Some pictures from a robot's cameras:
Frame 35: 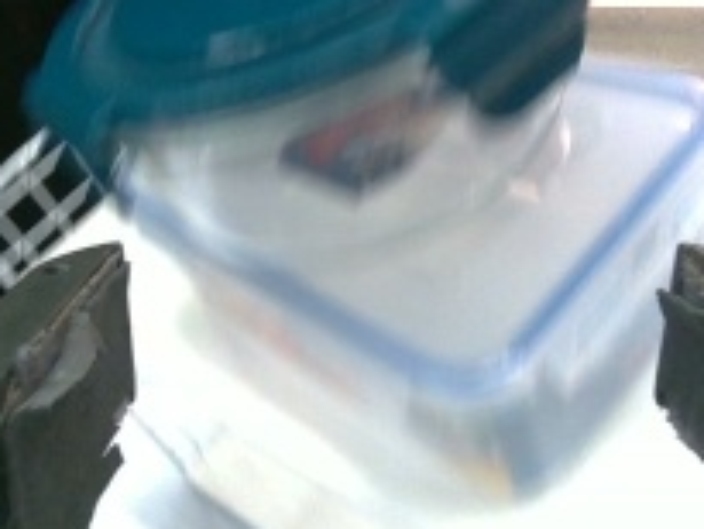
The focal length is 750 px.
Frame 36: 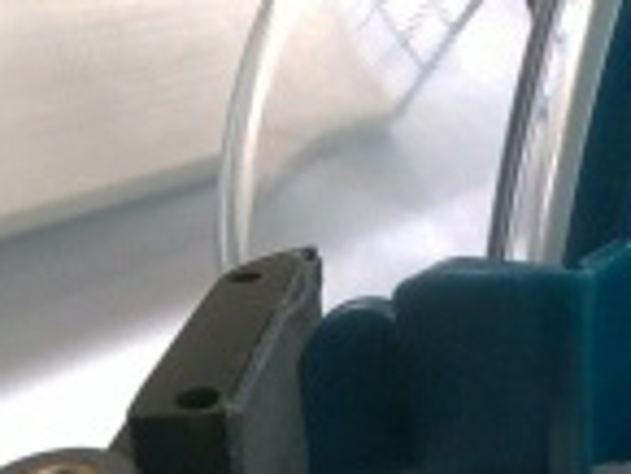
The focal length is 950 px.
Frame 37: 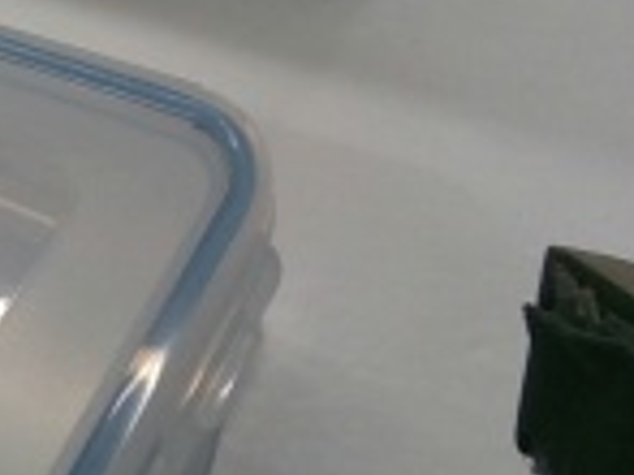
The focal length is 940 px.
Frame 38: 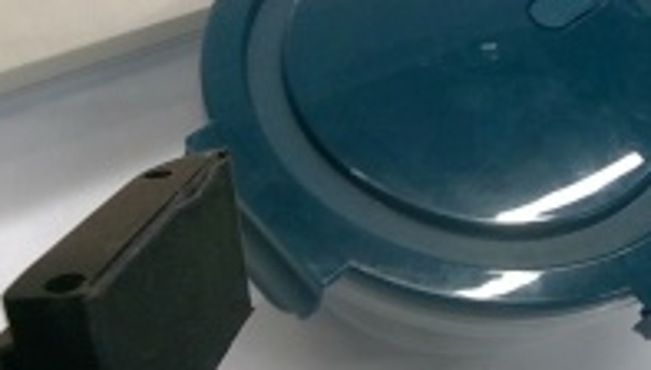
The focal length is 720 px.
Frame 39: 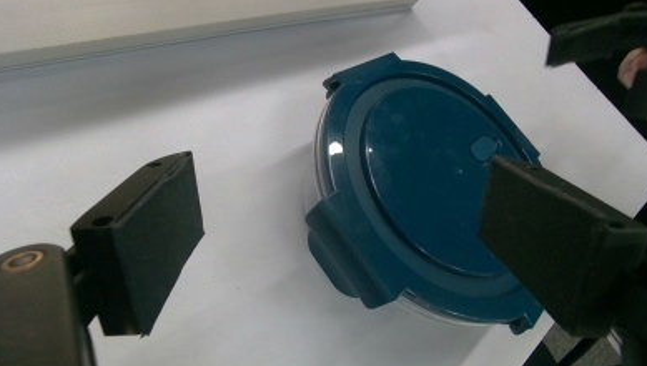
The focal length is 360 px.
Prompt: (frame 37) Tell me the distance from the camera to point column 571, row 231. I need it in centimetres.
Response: 22.3 centimeters.

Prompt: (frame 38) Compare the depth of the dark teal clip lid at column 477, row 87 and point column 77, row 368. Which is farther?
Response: The dark teal clip lid at column 477, row 87.

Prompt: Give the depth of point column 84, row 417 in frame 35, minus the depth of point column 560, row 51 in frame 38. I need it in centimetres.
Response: -10.7 centimeters.

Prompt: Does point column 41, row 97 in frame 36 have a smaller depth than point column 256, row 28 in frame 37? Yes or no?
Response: No.

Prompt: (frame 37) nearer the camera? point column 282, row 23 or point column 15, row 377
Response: Point column 15, row 377.

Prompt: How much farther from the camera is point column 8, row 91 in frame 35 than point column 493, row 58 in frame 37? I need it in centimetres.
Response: 93.2 centimeters.

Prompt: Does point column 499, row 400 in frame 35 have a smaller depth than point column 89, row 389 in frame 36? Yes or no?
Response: Yes.

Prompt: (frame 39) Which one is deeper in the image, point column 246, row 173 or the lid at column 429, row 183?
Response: Point column 246, row 173.

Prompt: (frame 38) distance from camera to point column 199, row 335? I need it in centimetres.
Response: 9.7 centimeters.

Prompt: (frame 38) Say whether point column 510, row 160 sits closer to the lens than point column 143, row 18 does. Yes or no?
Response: Yes.

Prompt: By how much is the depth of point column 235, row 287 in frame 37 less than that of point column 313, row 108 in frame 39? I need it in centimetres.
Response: 11.8 centimeters.

